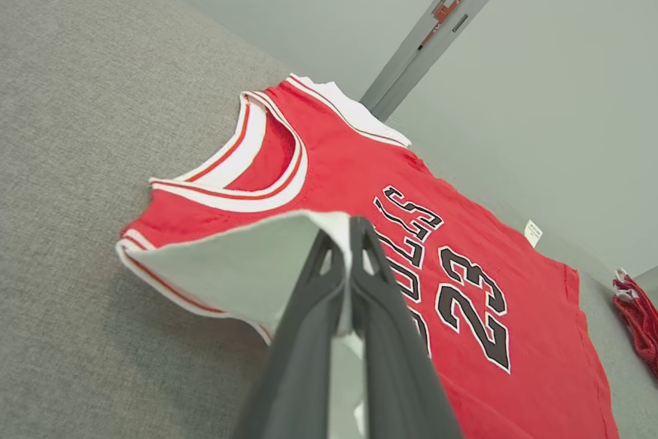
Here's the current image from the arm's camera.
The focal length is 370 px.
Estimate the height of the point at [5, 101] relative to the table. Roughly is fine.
about 0 mm
